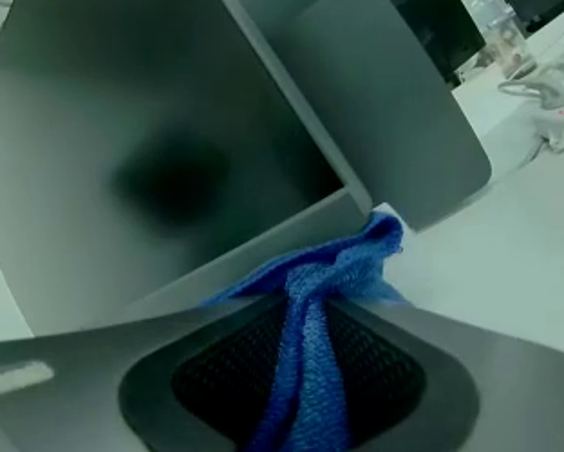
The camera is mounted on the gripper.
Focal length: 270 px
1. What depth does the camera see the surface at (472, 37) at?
Approx. 0.307 m
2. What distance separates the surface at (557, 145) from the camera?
Approx. 0.180 m
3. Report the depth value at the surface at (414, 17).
Approx. 0.307 m
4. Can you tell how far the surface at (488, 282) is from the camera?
Approx. 0.169 m
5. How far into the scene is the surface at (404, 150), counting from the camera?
Approx. 0.228 m
